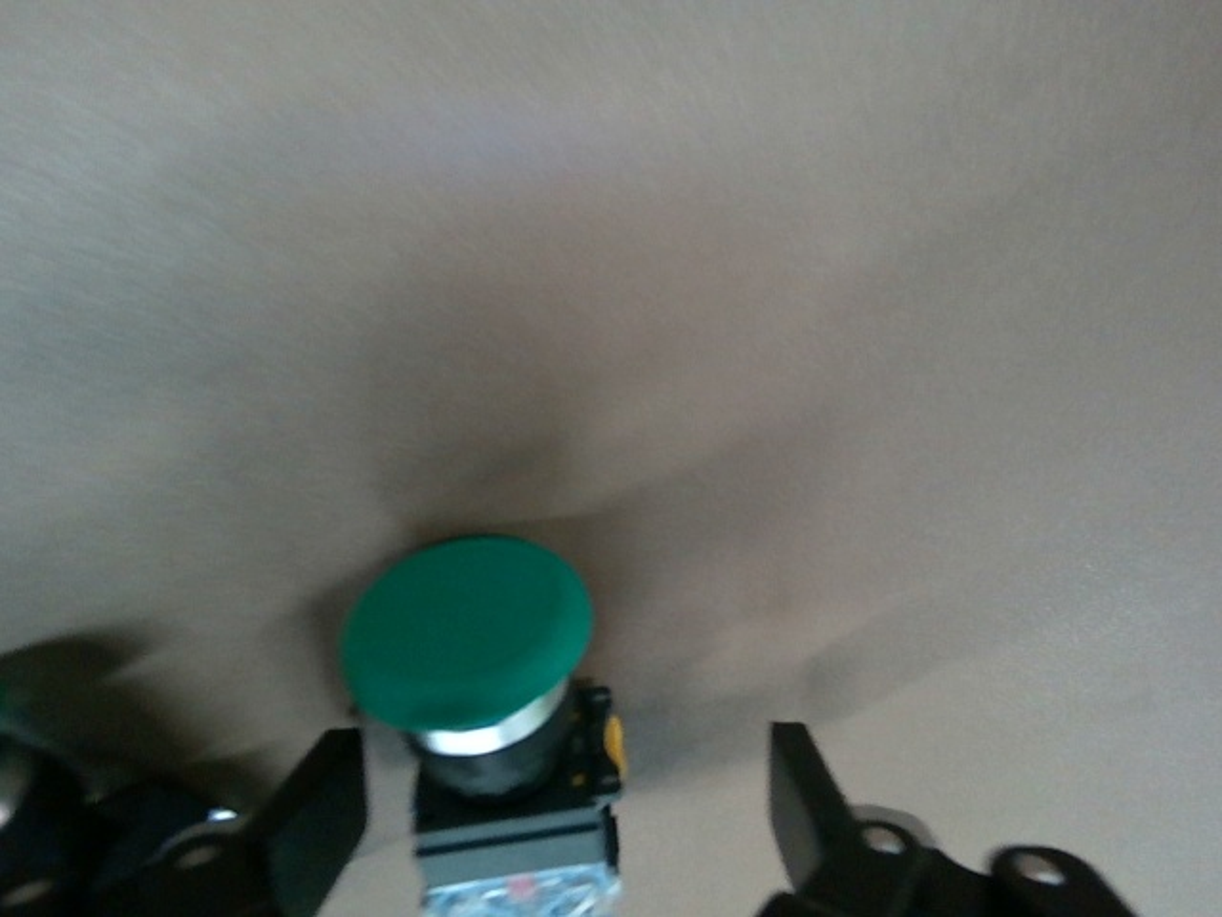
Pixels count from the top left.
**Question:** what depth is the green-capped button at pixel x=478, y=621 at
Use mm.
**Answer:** 114 mm, roughly.

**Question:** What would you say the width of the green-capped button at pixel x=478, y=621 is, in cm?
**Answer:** Something like 3.8 cm.

